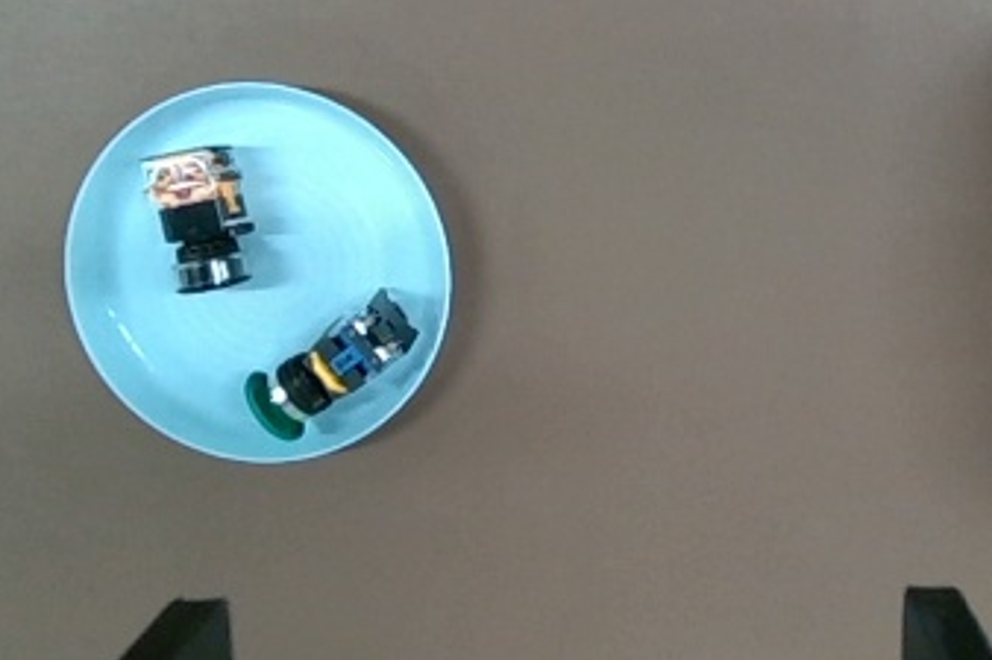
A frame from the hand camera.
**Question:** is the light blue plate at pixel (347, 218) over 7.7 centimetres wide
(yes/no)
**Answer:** Yes

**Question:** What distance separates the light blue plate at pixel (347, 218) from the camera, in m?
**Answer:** 0.553 metres

